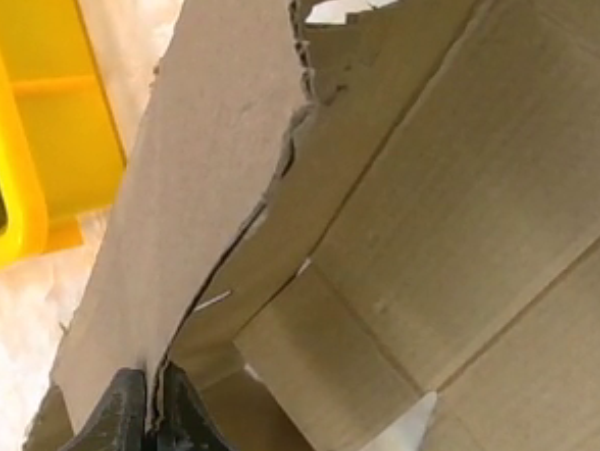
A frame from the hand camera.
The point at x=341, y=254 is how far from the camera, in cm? The range from the camera to the point at x=341, y=254 is 25.0 cm.
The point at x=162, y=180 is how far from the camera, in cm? The range from the camera to the point at x=162, y=180 is 13.1 cm.
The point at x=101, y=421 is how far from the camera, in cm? The range from the camera to the point at x=101, y=421 is 10.9 cm.
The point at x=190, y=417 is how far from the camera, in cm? The range from the camera to the point at x=190, y=417 is 11.3 cm.
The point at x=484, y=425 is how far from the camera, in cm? The range from the camera to the point at x=484, y=425 is 23.5 cm.
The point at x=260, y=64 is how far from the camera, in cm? The range from the camera to the point at x=260, y=64 is 10.7 cm.
